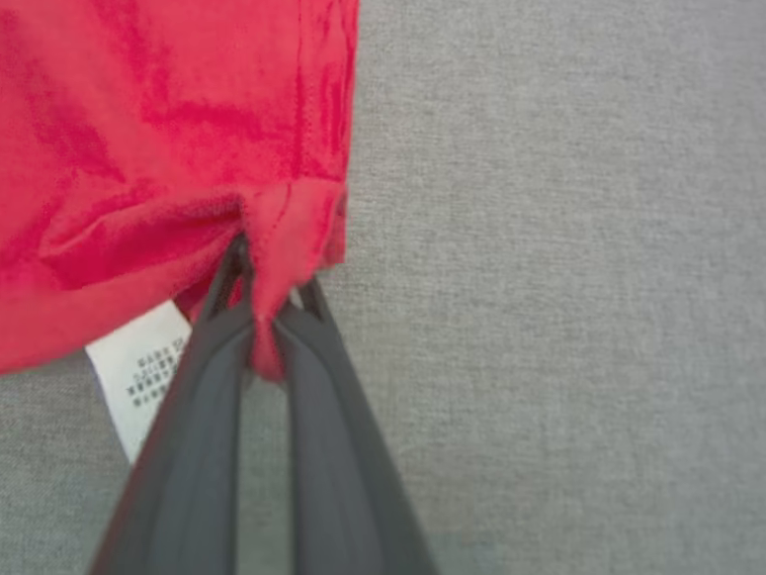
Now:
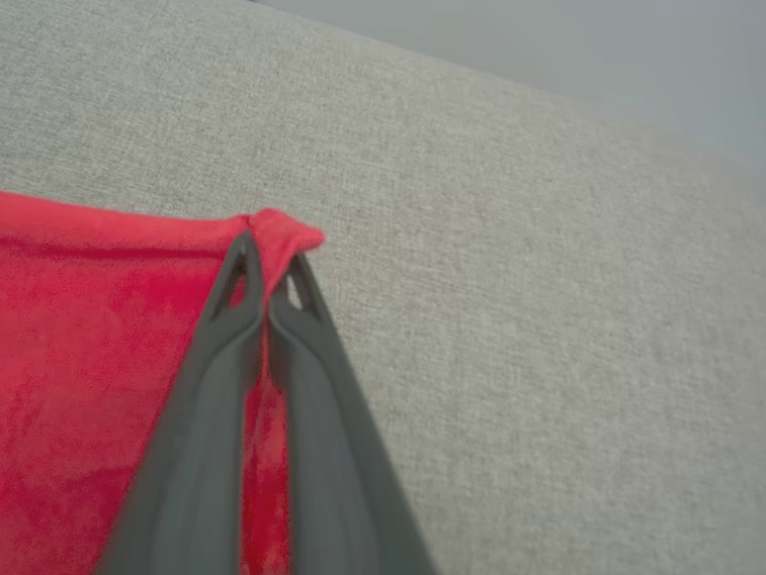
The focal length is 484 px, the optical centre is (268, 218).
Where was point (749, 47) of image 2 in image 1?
out of view
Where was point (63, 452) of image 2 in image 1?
out of view
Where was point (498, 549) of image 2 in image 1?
[513, 22]
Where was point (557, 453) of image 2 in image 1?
out of view
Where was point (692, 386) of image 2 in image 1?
out of view
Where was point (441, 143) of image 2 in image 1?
out of view
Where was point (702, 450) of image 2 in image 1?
out of view
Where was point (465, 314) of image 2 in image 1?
out of view
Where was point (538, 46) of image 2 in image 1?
out of view
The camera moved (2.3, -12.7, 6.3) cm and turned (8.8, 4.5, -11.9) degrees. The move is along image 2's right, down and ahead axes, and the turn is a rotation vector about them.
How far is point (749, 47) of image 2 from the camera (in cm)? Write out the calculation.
In image 1: out of view, so can't triangulate
Depth by eye ≈ 43.6 cm
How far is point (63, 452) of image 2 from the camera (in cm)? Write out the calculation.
In image 1: out of view, so can't triangulate
Depth by eye ≈ 12.1 cm
